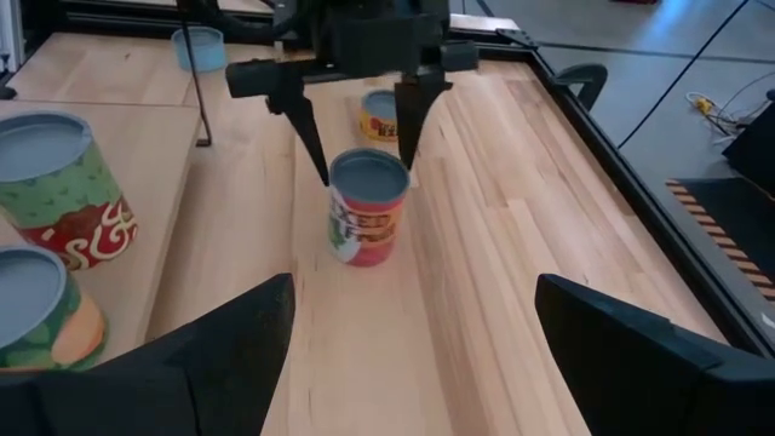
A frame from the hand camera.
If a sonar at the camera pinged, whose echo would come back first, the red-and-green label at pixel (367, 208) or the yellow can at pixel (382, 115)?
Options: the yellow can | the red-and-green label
the red-and-green label
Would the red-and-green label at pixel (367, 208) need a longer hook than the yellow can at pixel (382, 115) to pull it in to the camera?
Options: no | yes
no
